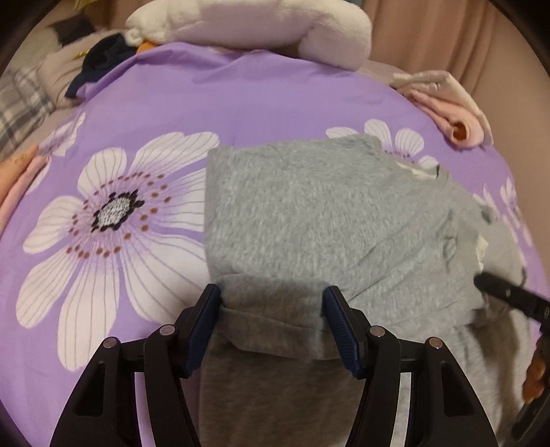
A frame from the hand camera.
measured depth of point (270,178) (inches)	6.3
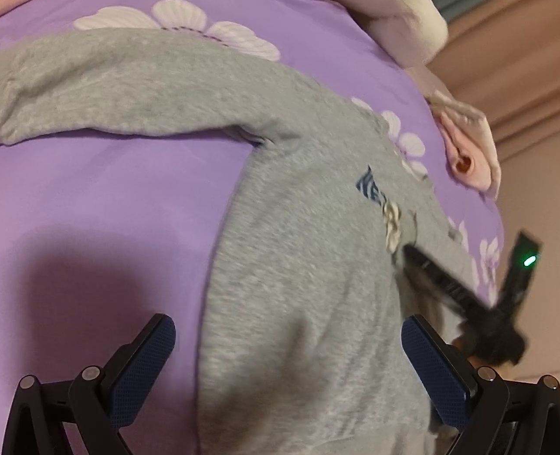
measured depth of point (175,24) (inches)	8.4
